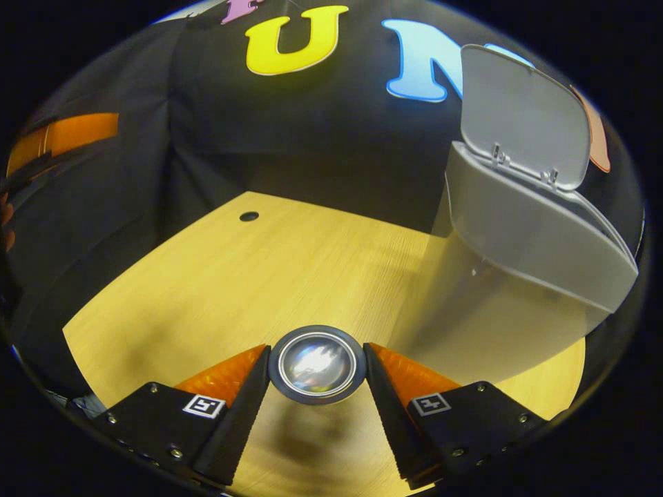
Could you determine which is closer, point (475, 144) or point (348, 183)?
point (475, 144)

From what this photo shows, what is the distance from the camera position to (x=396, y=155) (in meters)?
0.407

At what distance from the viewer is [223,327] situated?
287 mm

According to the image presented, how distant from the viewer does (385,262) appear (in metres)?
0.421

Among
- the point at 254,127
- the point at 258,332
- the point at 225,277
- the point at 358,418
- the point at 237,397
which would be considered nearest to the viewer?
the point at 237,397

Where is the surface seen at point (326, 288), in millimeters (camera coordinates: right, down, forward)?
(-8, 76, 366)

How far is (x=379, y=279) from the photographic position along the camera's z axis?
384 mm

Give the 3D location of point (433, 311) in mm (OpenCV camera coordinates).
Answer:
(84, 57, 160)

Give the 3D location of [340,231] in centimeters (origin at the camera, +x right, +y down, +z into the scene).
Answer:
(2.0, -4.4, 50.1)

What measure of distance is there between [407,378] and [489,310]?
0.077m

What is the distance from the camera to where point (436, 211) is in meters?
0.453

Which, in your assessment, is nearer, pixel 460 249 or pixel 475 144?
pixel 460 249

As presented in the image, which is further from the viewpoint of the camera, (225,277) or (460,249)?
(225,277)

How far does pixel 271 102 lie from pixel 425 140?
1.214 feet

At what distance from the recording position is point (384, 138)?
0.391 m

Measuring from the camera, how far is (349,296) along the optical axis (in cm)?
35.3

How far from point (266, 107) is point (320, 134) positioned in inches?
6.73

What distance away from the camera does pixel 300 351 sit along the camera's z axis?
113mm

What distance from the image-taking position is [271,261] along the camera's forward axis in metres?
0.415

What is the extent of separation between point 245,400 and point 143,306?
39.4 centimetres

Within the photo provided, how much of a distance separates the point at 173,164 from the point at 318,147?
20.00 inches

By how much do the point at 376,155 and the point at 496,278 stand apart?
0.406m

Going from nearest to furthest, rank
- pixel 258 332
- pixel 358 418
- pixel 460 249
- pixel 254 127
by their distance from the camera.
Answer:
pixel 460 249
pixel 358 418
pixel 258 332
pixel 254 127
